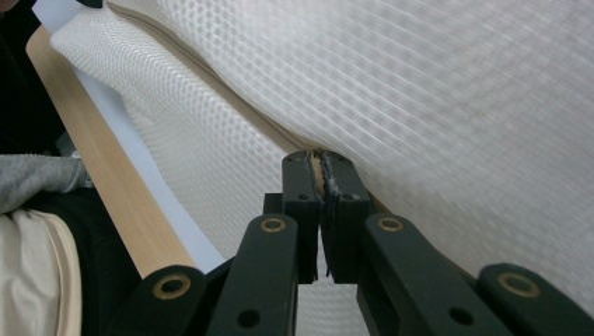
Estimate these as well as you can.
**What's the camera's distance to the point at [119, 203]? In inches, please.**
The camera is 11.2 inches from the point at [119, 203].

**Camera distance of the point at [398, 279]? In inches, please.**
It's 2.2 inches away.

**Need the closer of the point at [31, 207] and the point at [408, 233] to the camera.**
Going with the point at [408, 233].

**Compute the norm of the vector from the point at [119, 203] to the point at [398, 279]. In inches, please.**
Looks like 11.6 inches.

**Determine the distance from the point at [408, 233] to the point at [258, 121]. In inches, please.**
About 3.4 inches.

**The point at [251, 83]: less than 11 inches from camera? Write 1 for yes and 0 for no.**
1

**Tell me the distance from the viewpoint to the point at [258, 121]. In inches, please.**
Somewhere near 5.4 inches.

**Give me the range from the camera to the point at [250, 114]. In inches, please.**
Close to 5.6 inches.

